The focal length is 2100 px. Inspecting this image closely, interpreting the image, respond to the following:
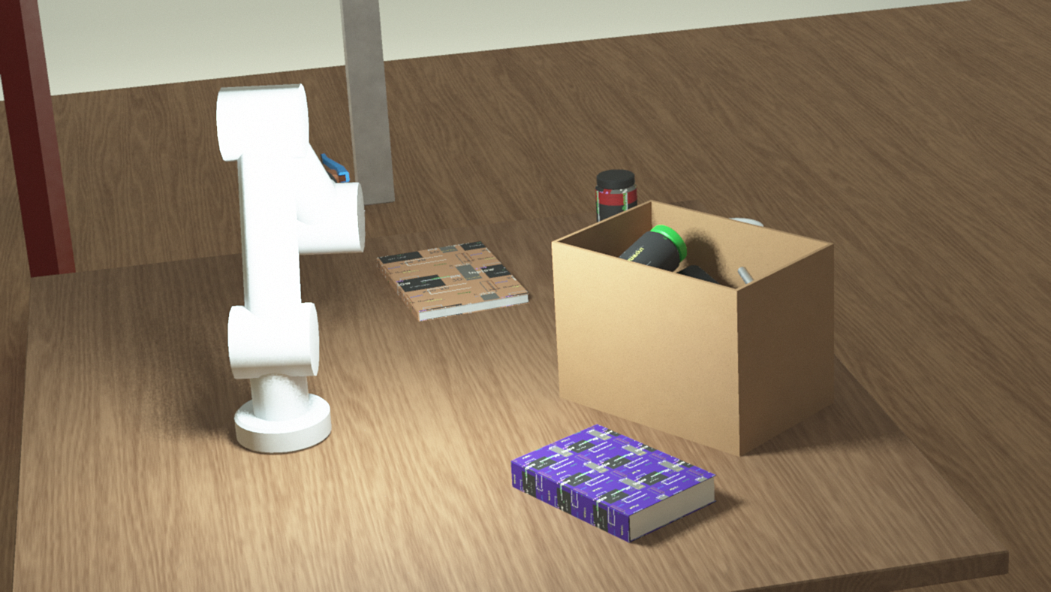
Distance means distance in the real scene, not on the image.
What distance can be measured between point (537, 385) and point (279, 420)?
0.36 meters

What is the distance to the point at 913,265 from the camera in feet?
17.12

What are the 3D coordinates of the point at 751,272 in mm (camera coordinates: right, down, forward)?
(297, -31, 2749)

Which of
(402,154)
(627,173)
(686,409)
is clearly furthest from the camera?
(402,154)

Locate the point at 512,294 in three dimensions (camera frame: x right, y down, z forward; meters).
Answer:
(-0.019, -0.002, 3.102)

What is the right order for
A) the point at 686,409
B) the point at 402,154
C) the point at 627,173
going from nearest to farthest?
the point at 686,409 < the point at 627,173 < the point at 402,154

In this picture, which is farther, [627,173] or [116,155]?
[116,155]

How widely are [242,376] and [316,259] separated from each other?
0.69 meters

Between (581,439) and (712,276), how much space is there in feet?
1.14

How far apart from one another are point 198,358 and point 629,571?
0.89 m

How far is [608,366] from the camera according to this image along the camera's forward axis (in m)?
2.71

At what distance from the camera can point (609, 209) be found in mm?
3223

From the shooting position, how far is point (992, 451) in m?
4.23

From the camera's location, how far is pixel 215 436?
2730mm

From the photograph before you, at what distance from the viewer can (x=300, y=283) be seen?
3.24 metres

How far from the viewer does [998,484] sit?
4.10m

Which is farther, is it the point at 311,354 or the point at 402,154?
the point at 402,154

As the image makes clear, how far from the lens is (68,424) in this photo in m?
2.79

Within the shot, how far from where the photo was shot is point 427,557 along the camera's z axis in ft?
7.86

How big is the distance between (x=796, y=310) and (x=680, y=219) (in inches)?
10.28

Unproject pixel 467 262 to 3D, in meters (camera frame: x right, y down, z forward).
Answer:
(-0.090, -0.052, 3.239)

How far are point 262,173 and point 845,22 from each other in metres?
5.13

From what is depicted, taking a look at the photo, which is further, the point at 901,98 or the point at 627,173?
the point at 901,98
